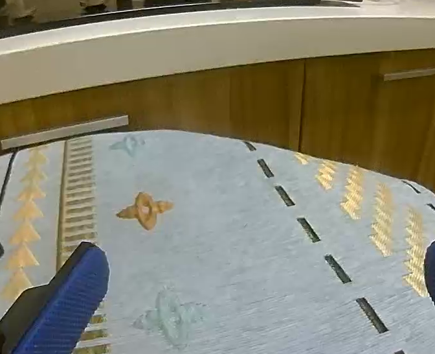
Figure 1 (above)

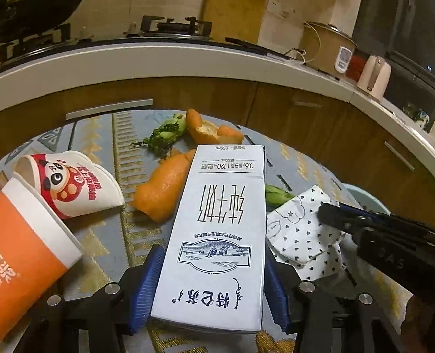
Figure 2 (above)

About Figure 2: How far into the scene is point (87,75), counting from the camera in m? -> 0.223
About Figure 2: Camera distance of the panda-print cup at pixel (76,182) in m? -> 0.123
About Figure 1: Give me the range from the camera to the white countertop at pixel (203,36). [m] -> 0.395
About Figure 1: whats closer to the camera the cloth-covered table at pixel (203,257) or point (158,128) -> cloth-covered table at pixel (203,257)
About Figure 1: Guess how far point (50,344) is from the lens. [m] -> 0.081
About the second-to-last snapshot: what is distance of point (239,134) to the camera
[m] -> 0.492
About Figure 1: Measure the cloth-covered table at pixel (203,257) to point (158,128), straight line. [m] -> 0.225
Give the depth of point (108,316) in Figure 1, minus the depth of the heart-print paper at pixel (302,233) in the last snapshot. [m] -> 0.055
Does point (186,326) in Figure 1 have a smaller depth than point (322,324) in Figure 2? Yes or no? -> no
